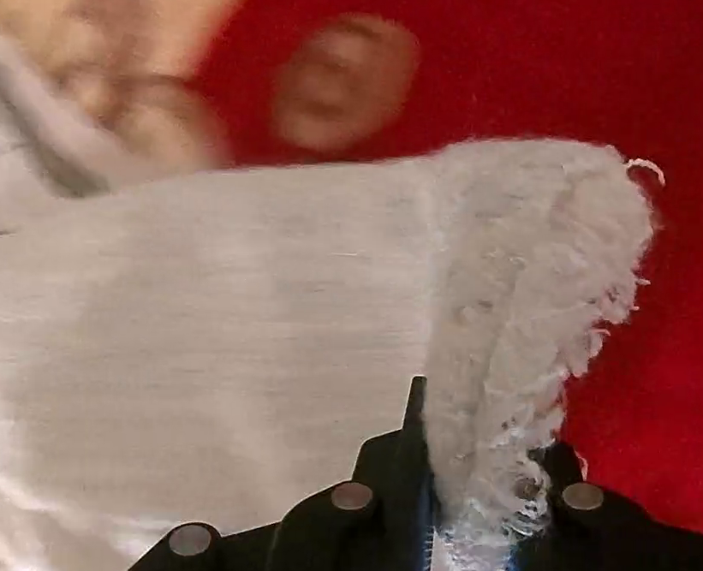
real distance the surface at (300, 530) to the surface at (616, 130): 112 mm
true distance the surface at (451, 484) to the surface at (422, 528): 10 mm
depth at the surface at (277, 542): 63 mm
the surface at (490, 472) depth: 73 mm
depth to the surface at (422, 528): 69 mm
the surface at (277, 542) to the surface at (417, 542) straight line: 19 mm
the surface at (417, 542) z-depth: 65 mm
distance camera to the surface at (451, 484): 76 mm
